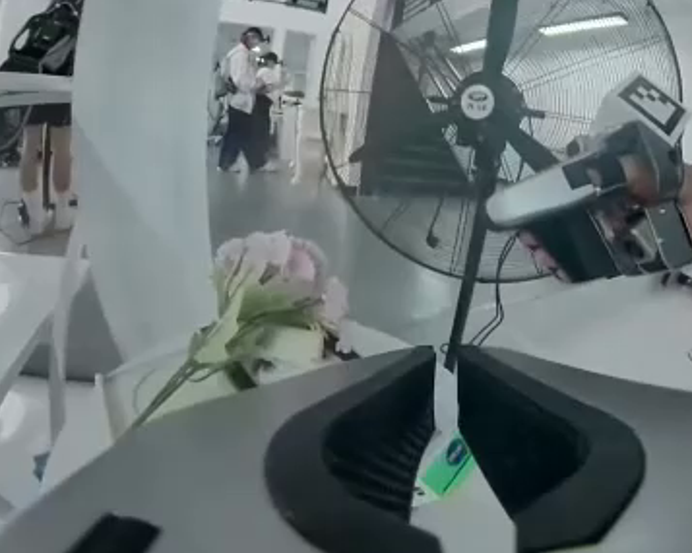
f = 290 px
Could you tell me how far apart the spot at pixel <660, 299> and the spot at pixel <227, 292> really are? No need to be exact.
About 269 cm.
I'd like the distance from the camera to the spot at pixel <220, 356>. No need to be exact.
About 25 cm.
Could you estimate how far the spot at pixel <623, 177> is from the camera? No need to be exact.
About 14 cm.
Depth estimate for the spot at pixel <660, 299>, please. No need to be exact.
About 144 cm.
